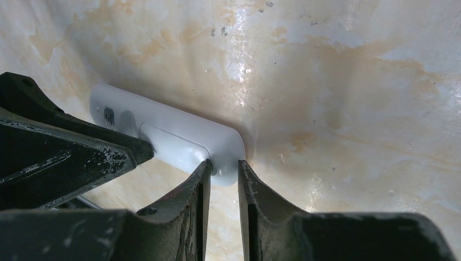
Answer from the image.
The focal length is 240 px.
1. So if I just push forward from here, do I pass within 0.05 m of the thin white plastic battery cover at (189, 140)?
Yep.
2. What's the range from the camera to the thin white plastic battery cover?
0.148 m.
